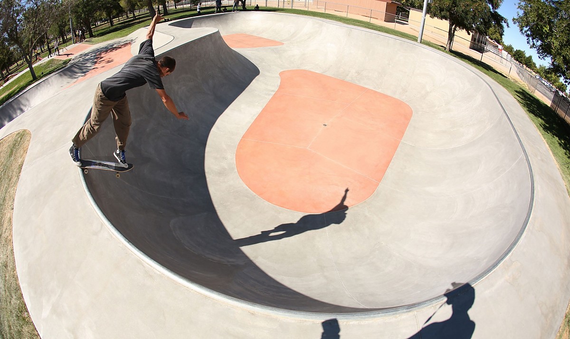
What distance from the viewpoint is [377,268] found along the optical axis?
252 inches

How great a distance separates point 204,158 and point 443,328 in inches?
311

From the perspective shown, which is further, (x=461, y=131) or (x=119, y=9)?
(x=119, y=9)

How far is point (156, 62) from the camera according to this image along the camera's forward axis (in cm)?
468

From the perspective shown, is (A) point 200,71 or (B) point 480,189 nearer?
(B) point 480,189

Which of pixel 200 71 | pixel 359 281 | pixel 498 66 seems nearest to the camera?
pixel 359 281

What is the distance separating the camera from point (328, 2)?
3369cm

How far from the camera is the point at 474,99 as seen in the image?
11883 mm

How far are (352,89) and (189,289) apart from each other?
13168 millimetres

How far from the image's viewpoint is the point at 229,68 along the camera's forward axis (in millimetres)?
14219

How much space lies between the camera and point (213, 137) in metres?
10.7

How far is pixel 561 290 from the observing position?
4.63 metres

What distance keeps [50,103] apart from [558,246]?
12.5m

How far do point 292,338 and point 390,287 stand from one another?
280cm

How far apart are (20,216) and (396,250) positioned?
763 cm

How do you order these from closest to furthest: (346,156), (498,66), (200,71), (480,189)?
(480,189) → (346,156) → (200,71) → (498,66)

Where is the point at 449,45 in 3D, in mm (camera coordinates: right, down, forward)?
(11663, -8777, 20953)

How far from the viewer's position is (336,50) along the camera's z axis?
57.1ft

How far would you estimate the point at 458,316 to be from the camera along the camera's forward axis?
149 inches

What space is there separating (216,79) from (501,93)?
39.5ft

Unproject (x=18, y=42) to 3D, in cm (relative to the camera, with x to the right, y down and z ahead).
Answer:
(-1649, -786, 1827)

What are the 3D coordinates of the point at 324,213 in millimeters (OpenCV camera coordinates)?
(1080, 1204, 8125)

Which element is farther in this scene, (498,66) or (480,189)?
(498,66)
